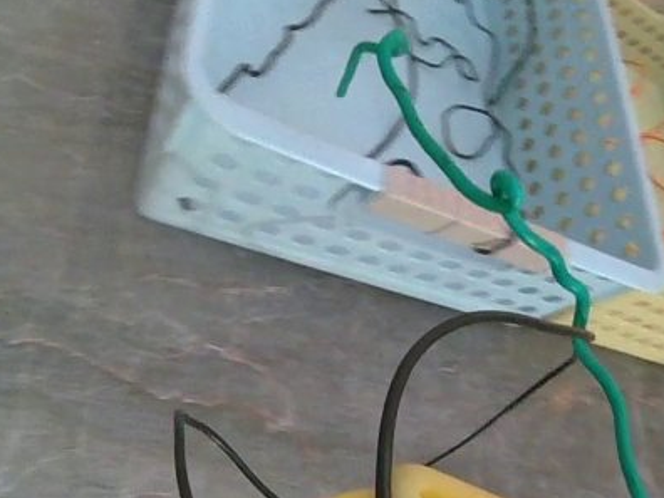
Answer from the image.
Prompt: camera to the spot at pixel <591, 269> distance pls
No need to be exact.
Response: That's 9 inches.

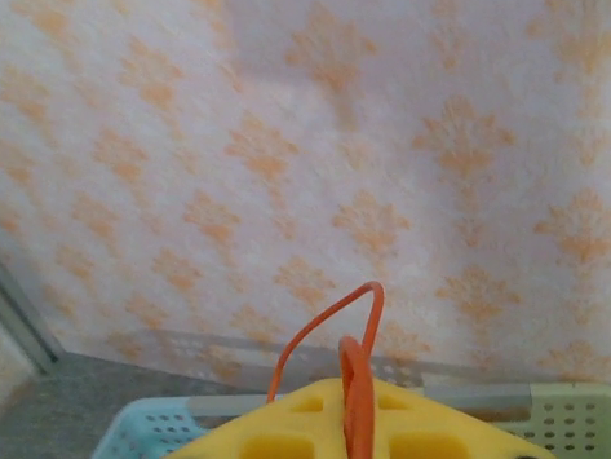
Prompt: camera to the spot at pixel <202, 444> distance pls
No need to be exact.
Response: That's 3 inches.

